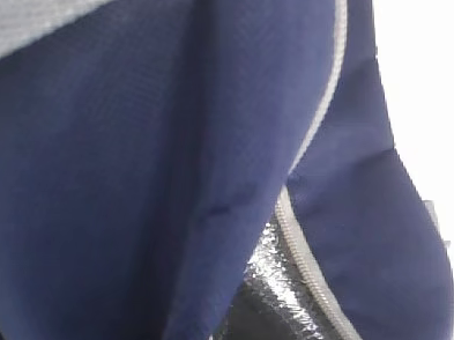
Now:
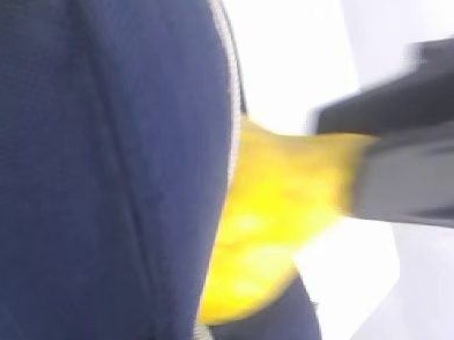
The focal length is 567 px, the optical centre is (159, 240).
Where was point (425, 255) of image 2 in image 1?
out of view
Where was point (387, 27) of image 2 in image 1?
out of view
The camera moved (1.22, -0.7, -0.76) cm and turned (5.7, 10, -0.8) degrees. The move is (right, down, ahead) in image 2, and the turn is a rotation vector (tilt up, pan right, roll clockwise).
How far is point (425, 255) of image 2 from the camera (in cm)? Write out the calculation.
Same point in image 1: out of view, so can't triangulate
Estimated depth ≈ 97.9 cm
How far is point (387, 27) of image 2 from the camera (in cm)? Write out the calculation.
Same point in image 1: out of view, so can't triangulate
Estimated depth ≈ 79.6 cm
